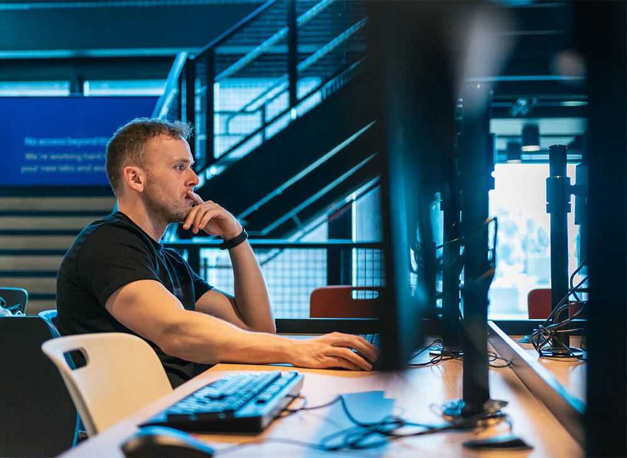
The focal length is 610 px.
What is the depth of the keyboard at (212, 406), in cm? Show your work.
Endpoints: (140, 426), (303, 376)
True span ≈ 25.0 cm
Apparent span = sqrt((303 - 140)^2 + (426 - 376)^2) = 170 px
Depth = focal length * true span / apparent span = 610 * 25.0 / 170 = 89.7 cm
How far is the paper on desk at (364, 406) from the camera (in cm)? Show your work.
Endpoints: (342, 406), (394, 400)
True span ≈ 8.7 cm
Apparent span = sqrt((394 - 342)^2 + (406 - 400)^2) = 52 px
Depth = focal length * true span / apparent span = 610 * 8.7 / 52 = 102.1 cm
